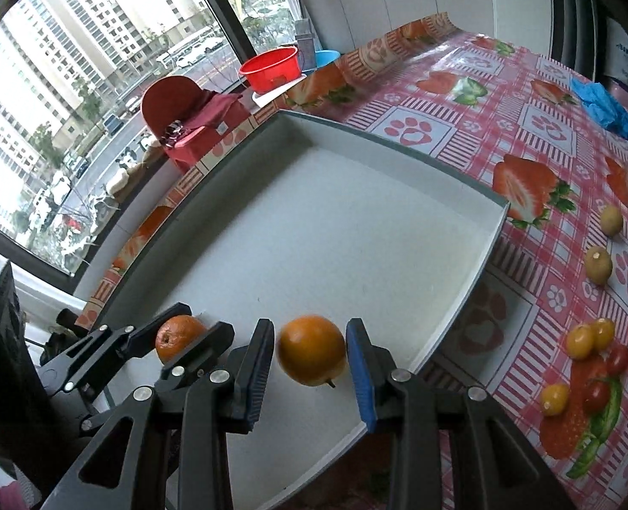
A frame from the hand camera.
estimated depth of point (209, 167): 0.226m
estimated depth of point (196, 384): 0.068m
estimated depth of point (263, 325): 0.108m
estimated depth of point (264, 123): 0.216m
